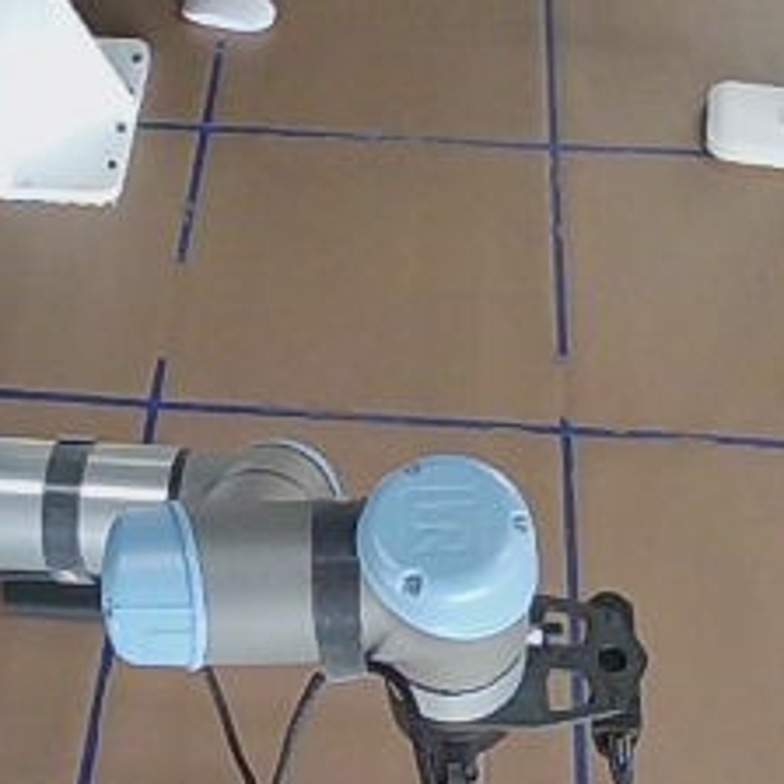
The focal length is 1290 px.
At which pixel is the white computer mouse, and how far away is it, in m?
(225, 8), 1.578 m
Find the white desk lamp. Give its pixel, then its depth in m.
(757, 124), 1.456 m
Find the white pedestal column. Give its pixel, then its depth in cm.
(12, 92), 137.8 cm
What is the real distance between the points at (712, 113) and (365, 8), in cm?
45.1
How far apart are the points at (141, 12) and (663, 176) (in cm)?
67.2
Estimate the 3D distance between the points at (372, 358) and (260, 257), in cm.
18.0
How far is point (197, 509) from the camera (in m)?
0.593
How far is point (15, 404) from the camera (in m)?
1.251
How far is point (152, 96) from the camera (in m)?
1.508
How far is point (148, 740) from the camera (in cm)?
106.1
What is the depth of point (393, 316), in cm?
132.0
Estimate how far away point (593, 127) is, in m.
1.489
